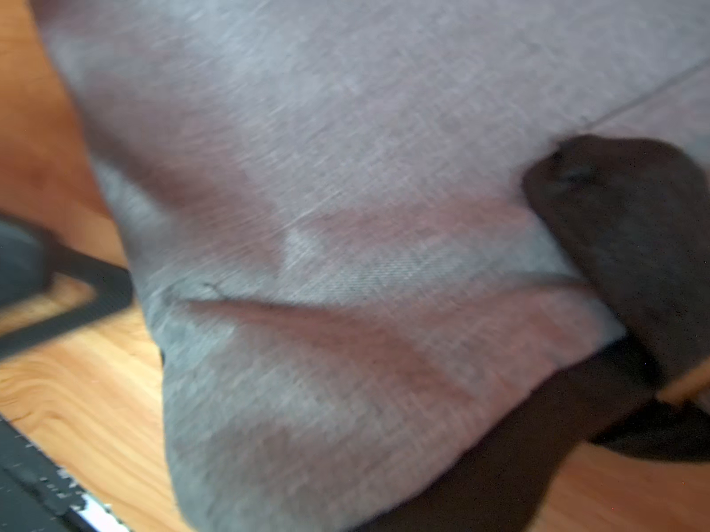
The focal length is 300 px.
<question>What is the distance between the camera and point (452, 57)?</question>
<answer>0.135 m.</answer>
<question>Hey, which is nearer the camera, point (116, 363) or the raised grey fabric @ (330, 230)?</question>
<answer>The raised grey fabric @ (330, 230).</answer>
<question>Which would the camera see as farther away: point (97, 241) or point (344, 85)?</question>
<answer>Point (97, 241).</answer>
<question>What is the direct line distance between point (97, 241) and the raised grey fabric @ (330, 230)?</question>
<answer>0.150 m.</answer>
